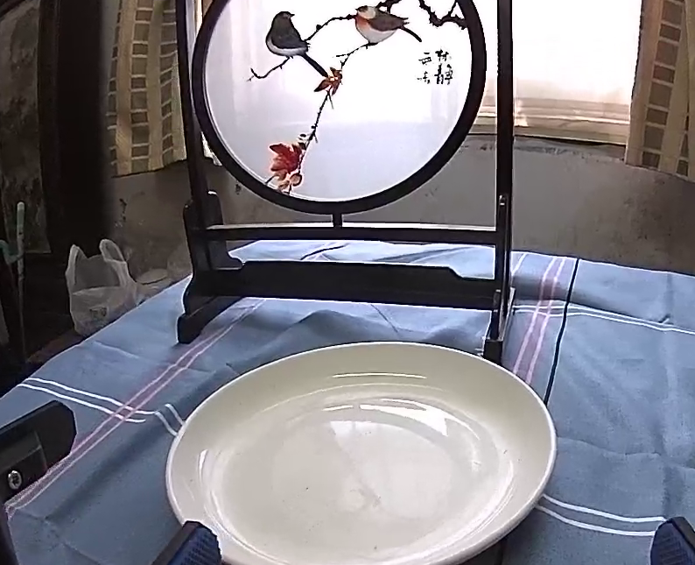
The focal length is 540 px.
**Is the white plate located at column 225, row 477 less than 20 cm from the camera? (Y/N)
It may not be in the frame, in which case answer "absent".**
N

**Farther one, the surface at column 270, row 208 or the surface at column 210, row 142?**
The surface at column 270, row 208

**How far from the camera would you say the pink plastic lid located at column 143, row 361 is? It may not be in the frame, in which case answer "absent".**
absent

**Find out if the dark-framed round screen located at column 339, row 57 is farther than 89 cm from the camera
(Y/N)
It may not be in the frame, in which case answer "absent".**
N

